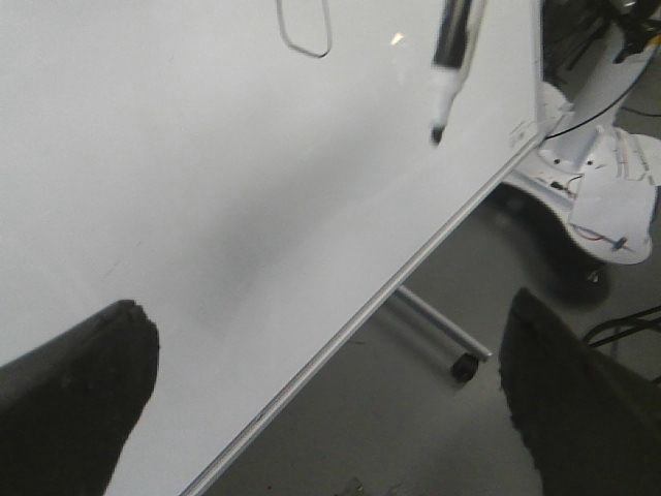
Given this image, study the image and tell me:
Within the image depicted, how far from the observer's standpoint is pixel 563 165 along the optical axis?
5.404 feet

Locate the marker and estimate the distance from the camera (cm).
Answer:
(453,62), 18.5 cm

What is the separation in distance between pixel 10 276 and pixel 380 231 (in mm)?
345

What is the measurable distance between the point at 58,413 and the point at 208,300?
0.335m

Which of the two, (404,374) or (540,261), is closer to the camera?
(404,374)

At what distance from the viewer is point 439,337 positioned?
1.350 m

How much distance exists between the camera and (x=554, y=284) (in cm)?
153.3

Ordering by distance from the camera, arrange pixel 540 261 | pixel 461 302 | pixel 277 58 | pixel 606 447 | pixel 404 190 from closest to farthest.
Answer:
pixel 606 447 → pixel 277 58 → pixel 404 190 → pixel 461 302 → pixel 540 261

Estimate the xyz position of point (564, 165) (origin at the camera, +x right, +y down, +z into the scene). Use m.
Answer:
(0.753, -0.191, 1.649)

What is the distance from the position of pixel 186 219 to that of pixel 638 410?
0.342 meters

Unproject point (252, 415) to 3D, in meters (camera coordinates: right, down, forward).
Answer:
(-0.072, 0.173, 0.463)

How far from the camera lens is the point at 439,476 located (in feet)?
3.699

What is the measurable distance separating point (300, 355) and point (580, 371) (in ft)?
1.415

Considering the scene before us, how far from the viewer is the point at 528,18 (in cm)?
69.0

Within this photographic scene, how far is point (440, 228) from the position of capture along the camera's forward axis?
0.637 metres

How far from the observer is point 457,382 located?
50.22 inches

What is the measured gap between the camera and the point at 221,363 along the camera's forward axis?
1.386 ft

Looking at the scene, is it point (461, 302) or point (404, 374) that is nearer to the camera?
point (404, 374)
